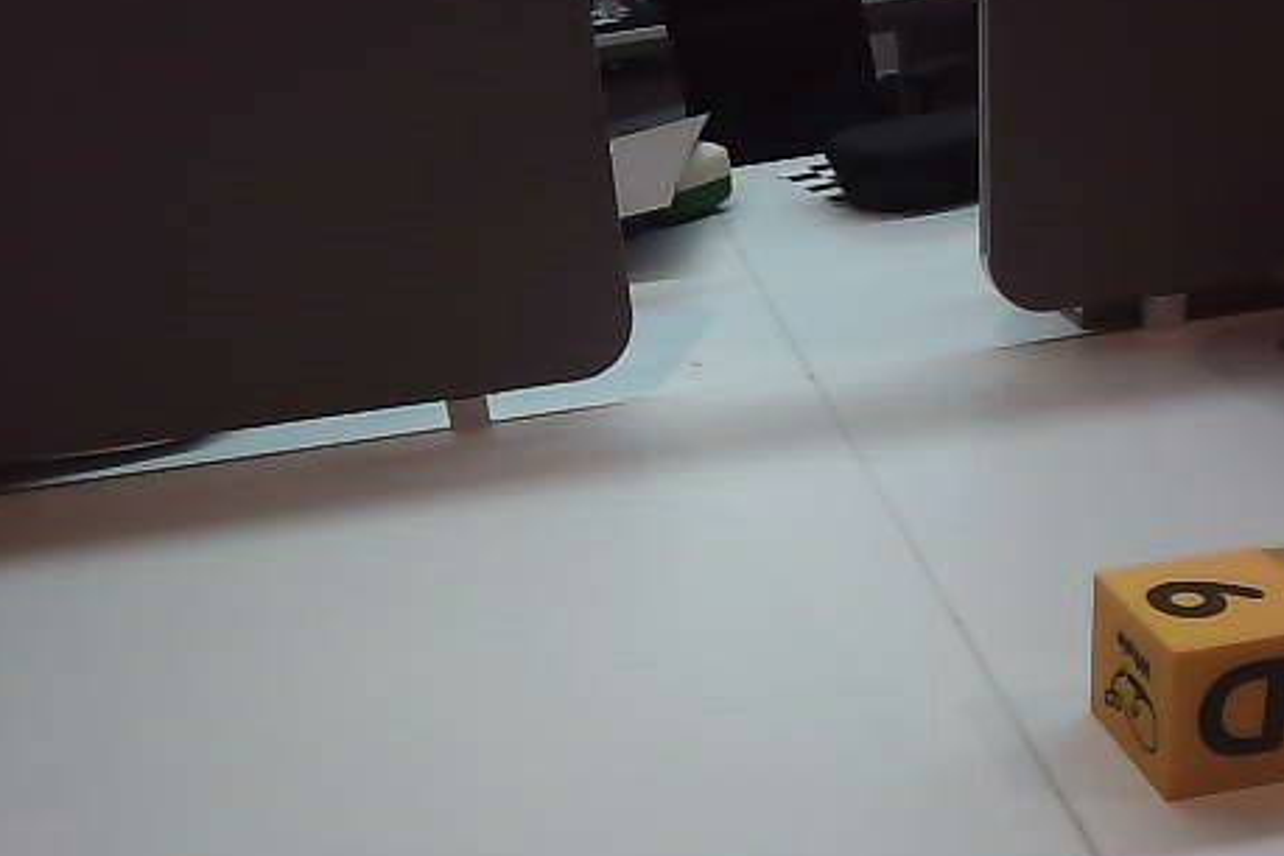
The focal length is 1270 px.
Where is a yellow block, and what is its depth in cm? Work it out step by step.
Location: (1223, 672)
Endpoints: (1206, 556), (1242, 791)
Span in pixels = sqrt((1242 - 1206)^2 + (791 - 556)^2) = 238 px
Physical span: about 7.1 cm
Depth = focal length * physical span / span in pixels = 1270 * 7.1 / 238 = 37.9 cm
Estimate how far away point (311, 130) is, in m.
0.655
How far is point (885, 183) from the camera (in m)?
1.095
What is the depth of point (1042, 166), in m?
0.697
